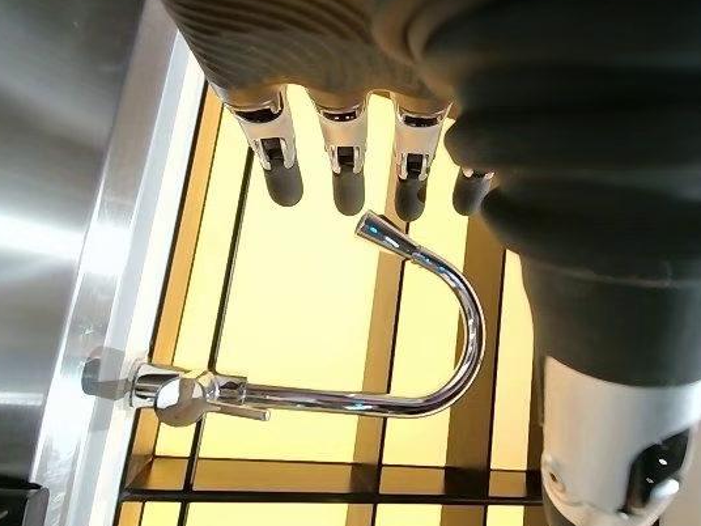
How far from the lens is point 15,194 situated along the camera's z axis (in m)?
0.238

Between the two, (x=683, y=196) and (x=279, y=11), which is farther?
(x=279, y=11)

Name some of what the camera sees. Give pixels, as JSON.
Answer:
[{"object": "tap", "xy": [336, 399]}]

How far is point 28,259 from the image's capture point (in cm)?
23.7

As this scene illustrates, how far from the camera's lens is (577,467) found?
0.253 ft

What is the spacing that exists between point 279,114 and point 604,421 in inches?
4.30

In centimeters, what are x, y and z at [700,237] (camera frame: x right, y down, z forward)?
(4.3, -0.3, 4.9)

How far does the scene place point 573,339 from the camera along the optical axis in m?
0.063

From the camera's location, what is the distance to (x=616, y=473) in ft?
0.237

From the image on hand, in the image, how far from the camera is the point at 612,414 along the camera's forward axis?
67 mm

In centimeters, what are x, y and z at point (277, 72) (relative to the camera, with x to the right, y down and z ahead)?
(-1.4, -3.8, 8.6)

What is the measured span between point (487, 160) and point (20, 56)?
0.954 feet

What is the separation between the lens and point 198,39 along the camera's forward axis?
81mm

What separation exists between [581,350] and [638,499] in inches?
1.46

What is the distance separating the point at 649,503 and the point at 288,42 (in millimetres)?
107

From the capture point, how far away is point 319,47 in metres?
0.076

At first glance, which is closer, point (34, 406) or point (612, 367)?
point (612, 367)

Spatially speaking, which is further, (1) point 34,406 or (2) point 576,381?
(1) point 34,406
